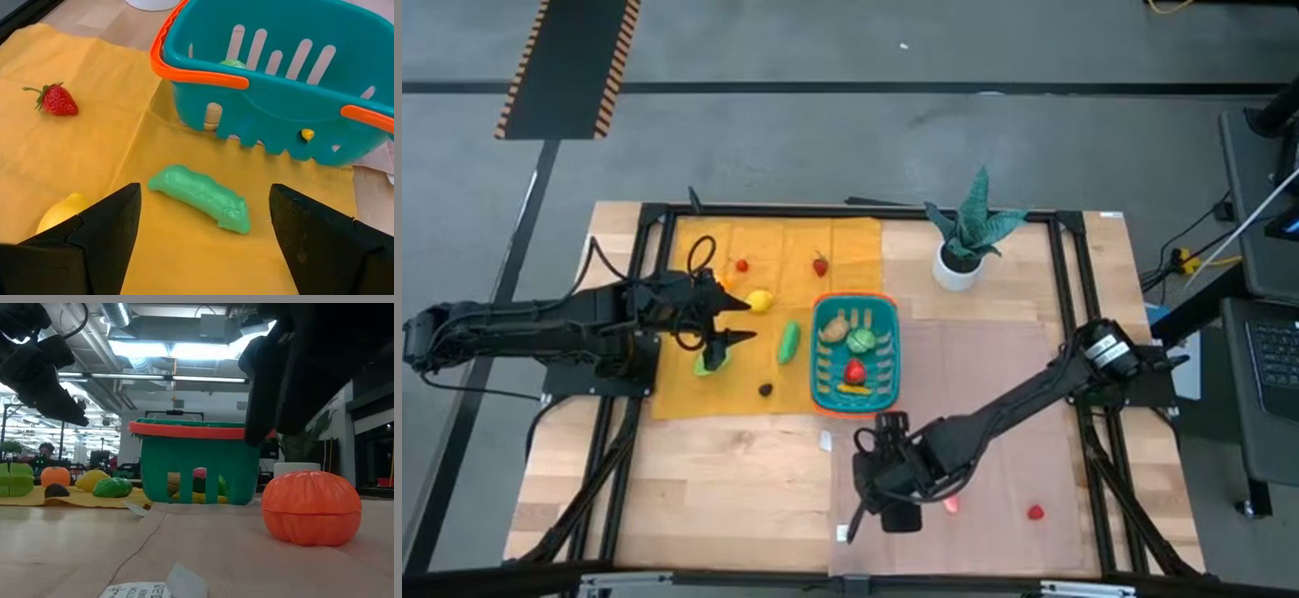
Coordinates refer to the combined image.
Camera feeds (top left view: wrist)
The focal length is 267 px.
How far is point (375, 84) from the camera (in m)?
0.26
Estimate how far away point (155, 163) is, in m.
0.25
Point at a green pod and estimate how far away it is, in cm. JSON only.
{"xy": [199, 196], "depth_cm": 21.2}
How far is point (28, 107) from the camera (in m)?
0.28
